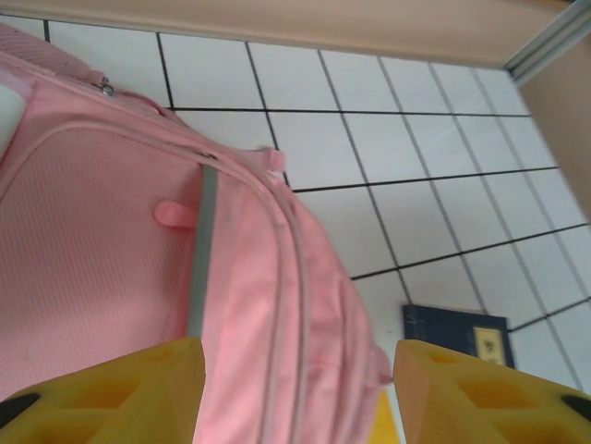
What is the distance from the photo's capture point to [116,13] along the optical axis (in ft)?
1.232

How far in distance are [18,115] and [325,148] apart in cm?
29.2

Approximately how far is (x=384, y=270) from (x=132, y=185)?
0.270 m

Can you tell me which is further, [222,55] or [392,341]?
[222,55]

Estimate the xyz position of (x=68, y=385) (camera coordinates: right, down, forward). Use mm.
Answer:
(-42, 30, 67)

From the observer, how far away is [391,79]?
511mm

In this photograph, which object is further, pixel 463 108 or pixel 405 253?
pixel 463 108

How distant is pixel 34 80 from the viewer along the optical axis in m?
0.199

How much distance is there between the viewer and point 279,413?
0.203 metres

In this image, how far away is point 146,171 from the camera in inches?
7.99

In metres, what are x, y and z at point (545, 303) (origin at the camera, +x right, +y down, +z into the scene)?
(0.320, 0.101, 0.460)

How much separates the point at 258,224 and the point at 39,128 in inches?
4.98

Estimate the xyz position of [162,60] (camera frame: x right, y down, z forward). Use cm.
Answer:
(-13.7, -16.9, 37.6)

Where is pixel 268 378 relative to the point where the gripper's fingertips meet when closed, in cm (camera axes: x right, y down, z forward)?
(-1.6, 5.2, 10.8)

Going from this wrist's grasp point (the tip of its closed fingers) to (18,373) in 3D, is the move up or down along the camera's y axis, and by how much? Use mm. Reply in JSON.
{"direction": "down", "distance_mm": 28}

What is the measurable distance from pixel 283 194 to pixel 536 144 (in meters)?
0.539

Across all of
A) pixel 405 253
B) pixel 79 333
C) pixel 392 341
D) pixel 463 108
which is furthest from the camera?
pixel 463 108

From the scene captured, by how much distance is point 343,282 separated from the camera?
262 millimetres

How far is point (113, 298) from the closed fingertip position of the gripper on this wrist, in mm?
120

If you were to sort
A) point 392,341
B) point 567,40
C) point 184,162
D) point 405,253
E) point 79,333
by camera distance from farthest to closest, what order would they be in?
point 567,40, point 405,253, point 392,341, point 184,162, point 79,333

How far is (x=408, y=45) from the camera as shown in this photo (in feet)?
1.829

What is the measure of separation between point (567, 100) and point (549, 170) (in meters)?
0.161

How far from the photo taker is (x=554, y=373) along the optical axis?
16.56 inches

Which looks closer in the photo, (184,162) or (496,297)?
(184,162)

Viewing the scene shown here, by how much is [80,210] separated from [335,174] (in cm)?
27.7

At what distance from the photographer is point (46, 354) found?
0.514 feet

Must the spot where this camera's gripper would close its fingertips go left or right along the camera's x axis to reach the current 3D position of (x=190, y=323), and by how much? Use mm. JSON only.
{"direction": "left", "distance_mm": 51}
